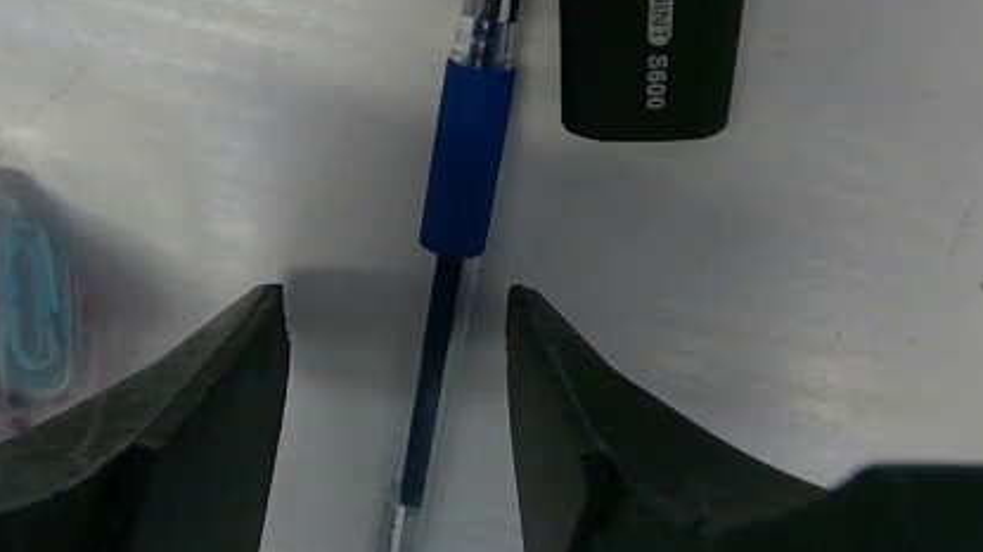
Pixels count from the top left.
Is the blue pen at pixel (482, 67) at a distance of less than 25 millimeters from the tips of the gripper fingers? nope
